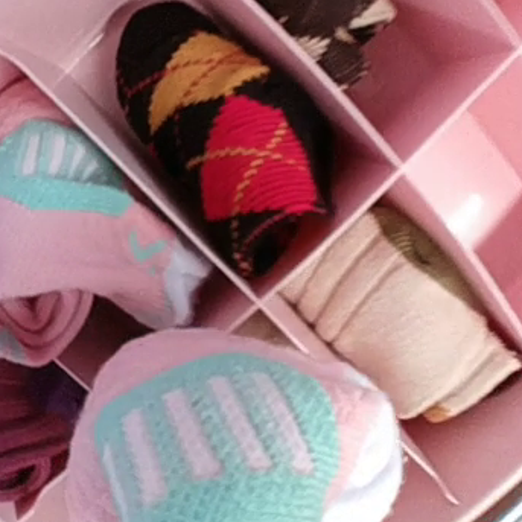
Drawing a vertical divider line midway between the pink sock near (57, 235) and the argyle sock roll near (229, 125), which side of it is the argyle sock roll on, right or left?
Right.

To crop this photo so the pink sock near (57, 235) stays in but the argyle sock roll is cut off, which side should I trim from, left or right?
Right.

